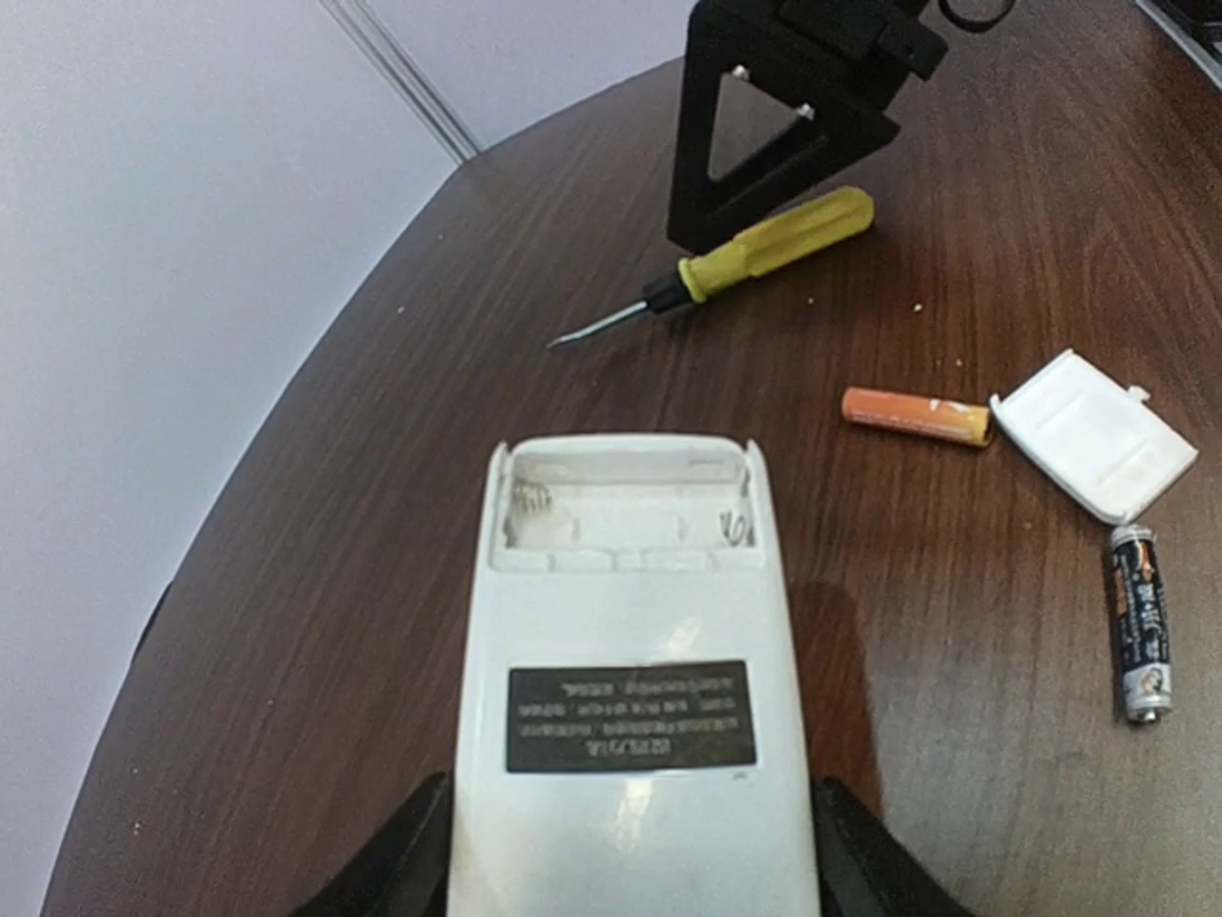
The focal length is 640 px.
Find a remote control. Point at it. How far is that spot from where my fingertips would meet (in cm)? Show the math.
Where the fingertips would meet: at (634, 810), depth ~ 9.3 cm
Remote control: at (631, 631), depth ~ 9.9 cm
Ahead = object depth - fingertip depth = 9.9 - 9.3 = 0.6 cm
Right of the fingertips ~ -0.1 cm
Down from the fingertips ~ -2.9 cm
Total distance = sqrt(ahead**2 + right**2 + down**2) = sqrt(0.6**2 + (-0.1)**2 + (-2.9)**2) = 3.0 cm
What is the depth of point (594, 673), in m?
0.095
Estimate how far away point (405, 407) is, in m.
0.354
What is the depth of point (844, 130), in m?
0.159
